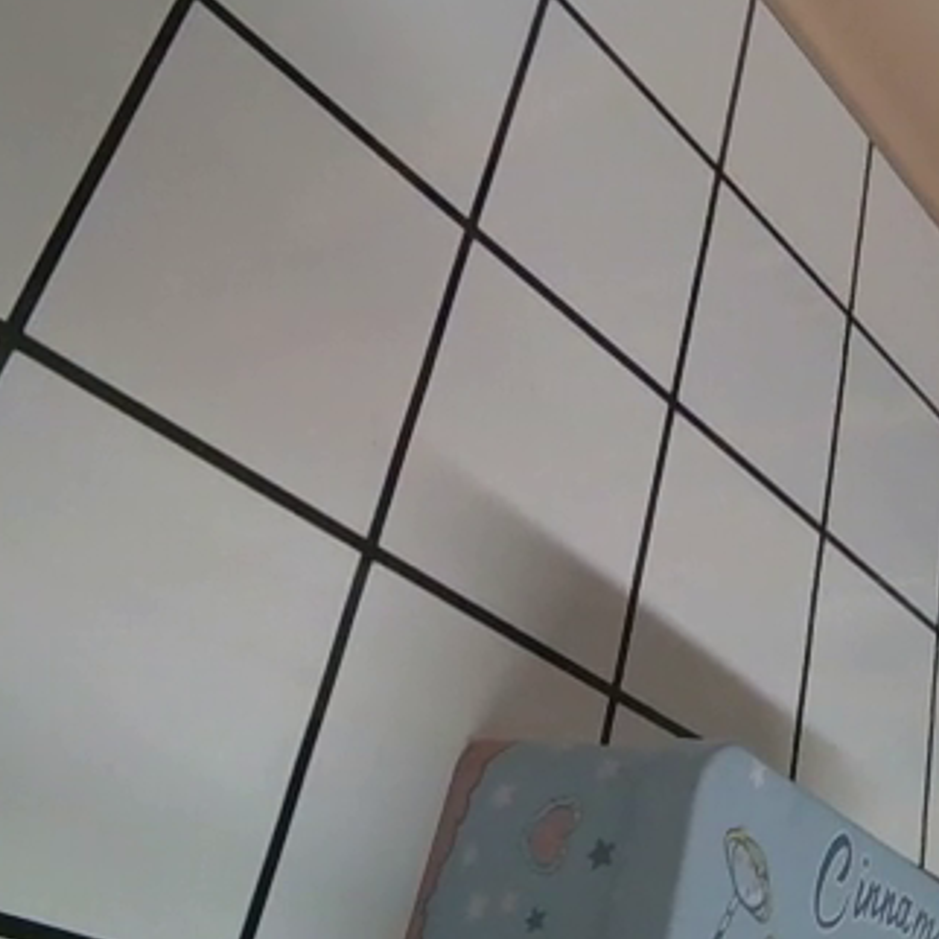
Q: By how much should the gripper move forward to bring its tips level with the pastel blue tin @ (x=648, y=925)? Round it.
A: 4 inches
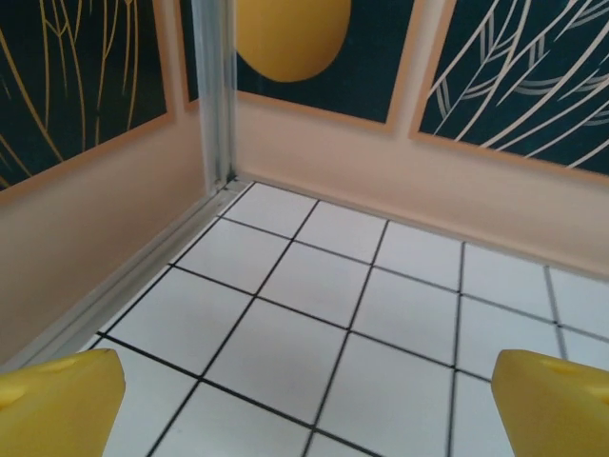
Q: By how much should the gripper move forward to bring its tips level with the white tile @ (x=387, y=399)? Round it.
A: 6 inches
